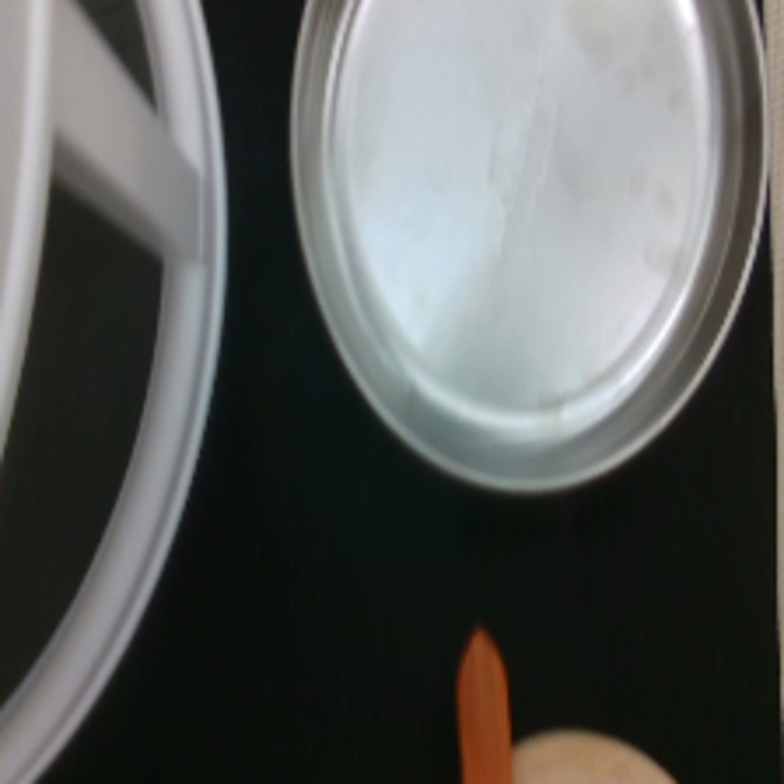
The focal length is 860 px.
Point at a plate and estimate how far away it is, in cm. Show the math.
Pixel: (537, 236)
Edges: (302, 246), (754, 246)
Apparent size = 754 - 302 = 452 px
True size ~ 16.1 cm
Distance = focal length * true size / apparent size = 860 * 16.1 / 452 = 30.6 cm
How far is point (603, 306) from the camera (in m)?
0.311
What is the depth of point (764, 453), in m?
0.311
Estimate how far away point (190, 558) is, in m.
0.309
